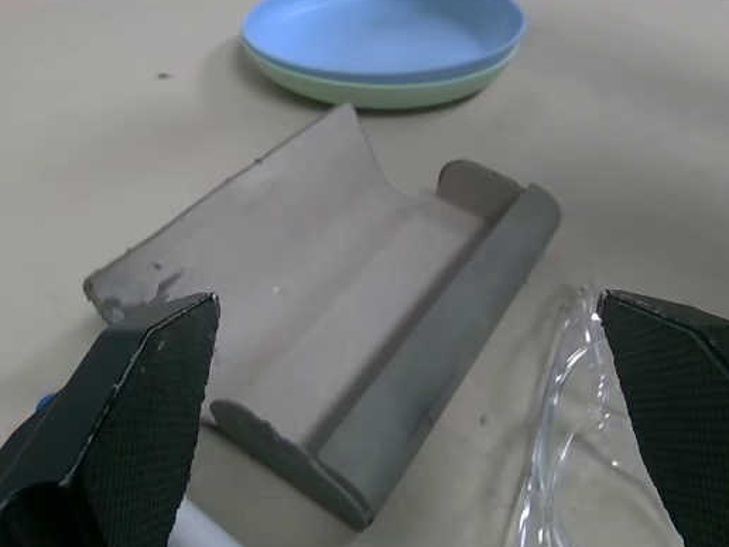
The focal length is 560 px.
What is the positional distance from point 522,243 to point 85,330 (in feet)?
0.56

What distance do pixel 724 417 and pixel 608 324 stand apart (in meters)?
0.03

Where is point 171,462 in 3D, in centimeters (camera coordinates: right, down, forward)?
(-2.7, 2.7, 7.9)

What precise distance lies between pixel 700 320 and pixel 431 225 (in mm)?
186

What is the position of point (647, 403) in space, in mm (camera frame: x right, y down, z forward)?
(44, 20, 85)

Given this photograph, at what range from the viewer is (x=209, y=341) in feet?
0.32

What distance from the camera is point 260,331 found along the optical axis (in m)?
0.21

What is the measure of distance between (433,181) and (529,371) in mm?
122

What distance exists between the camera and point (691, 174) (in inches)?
11.65

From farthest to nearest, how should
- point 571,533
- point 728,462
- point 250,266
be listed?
1. point 250,266
2. point 571,533
3. point 728,462

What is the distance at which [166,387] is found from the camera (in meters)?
0.08

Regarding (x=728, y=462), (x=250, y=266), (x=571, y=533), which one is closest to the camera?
(x=728, y=462)

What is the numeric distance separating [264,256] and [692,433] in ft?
0.54

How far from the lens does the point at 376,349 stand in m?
0.21

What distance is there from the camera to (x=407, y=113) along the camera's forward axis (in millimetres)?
336

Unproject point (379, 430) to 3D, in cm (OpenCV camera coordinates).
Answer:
(0.4, 4.3, 15.1)

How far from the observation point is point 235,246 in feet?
0.66

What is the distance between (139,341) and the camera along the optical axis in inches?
2.87

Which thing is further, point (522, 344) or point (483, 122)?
point (483, 122)

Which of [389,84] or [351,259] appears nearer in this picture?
[351,259]

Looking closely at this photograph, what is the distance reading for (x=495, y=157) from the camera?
304mm

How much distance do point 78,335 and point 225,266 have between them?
6.4cm

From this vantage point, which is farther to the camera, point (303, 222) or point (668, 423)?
point (303, 222)
